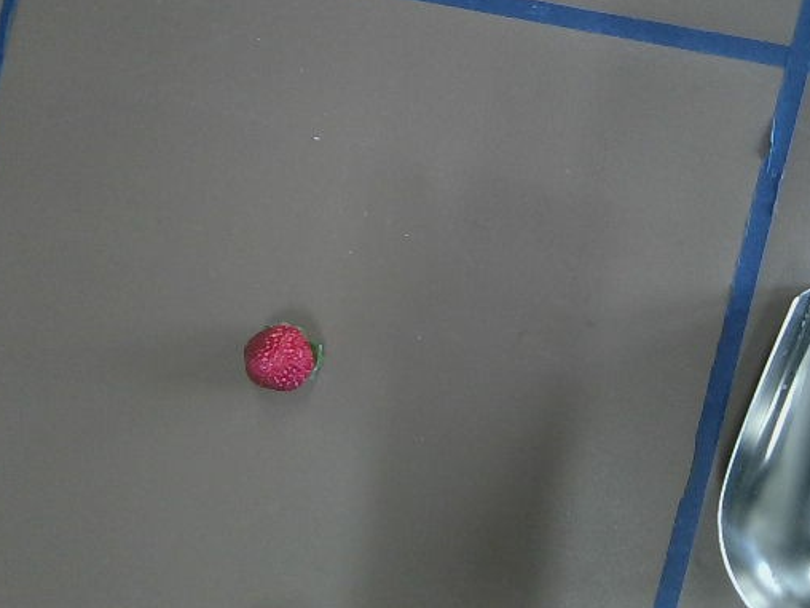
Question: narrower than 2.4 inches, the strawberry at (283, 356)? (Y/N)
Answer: Y

